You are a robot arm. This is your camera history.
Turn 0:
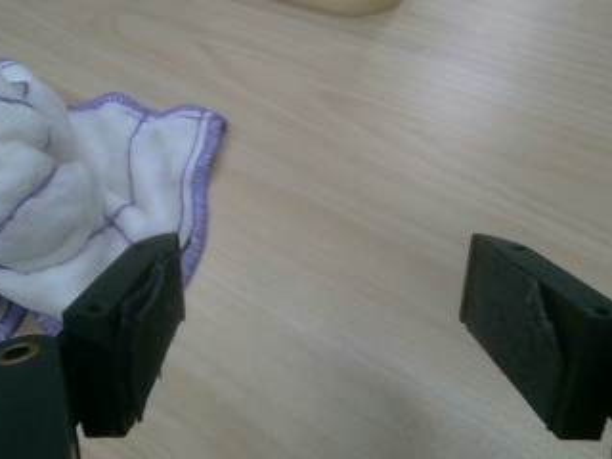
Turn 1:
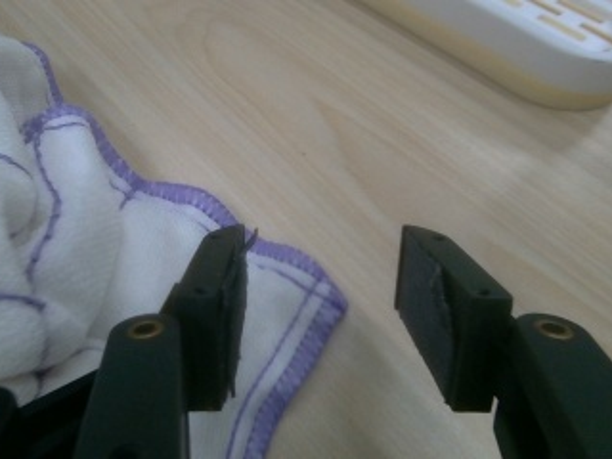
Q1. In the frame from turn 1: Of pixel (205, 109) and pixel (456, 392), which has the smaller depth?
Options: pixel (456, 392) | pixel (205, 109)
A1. pixel (456, 392)

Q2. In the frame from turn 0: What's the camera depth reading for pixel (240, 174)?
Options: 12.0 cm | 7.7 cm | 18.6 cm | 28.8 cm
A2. 18.6 cm

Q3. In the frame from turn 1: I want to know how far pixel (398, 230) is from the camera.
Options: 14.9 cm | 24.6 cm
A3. 14.9 cm

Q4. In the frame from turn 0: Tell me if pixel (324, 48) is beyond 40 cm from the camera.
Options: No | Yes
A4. No

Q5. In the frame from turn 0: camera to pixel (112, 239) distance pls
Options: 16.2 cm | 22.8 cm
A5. 16.2 cm

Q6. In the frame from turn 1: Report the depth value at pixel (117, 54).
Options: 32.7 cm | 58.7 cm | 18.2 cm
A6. 18.2 cm

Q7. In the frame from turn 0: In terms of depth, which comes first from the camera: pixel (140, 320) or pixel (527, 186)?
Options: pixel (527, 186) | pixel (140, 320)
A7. pixel (140, 320)

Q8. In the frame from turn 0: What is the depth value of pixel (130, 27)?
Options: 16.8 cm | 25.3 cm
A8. 25.3 cm

